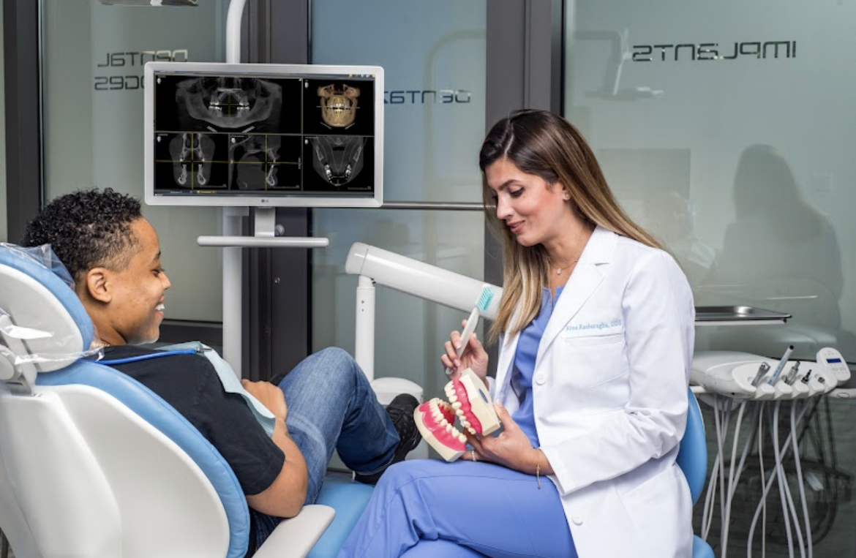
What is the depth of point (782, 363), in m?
2.121
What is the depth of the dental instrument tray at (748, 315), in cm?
235.5
